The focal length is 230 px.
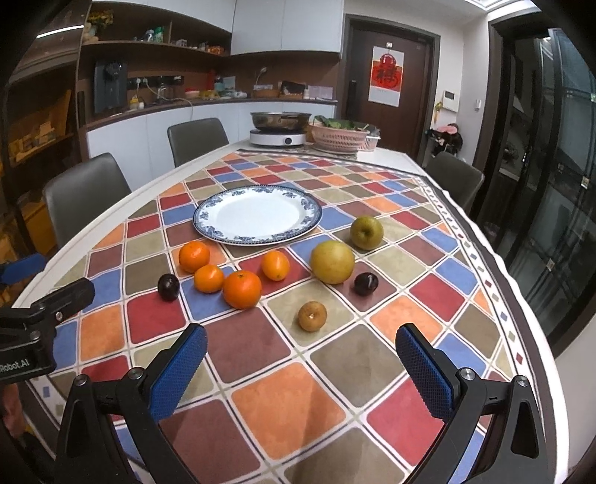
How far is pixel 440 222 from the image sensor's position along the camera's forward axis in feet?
1.433

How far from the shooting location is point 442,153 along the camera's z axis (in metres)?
0.793

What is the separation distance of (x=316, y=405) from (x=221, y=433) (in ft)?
0.259

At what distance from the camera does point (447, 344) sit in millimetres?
200

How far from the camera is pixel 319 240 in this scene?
0.339 m

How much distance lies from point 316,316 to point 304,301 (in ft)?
0.142

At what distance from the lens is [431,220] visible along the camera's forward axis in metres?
0.436

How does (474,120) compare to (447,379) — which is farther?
(474,120)

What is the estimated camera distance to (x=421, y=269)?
30.1cm

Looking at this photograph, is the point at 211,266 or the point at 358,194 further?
the point at 358,194

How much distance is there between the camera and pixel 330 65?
64.28 inches

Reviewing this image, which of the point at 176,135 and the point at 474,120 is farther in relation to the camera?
the point at 474,120

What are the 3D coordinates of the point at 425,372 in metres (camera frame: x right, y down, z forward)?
(0.050, 0.046, 0.074)

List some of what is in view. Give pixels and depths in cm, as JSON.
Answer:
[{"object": "checked cloth", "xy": [283, 406], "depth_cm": 15.3}, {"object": "yellow pear", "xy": [332, 261], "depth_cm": 24.2}, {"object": "dark plum", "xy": [168, 286], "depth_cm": 21.9}, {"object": "plate", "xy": [257, 214], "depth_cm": 38.8}, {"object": "green pear", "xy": [366, 232], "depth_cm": 30.6}, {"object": "small brown fruit", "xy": [312, 316], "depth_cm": 20.3}]

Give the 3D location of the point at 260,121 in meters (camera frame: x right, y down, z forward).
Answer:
(-0.168, -0.561, 0.824)

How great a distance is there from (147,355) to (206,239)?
19.7cm

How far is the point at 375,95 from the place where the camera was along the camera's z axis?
1879mm

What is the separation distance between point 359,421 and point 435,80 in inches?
104.00
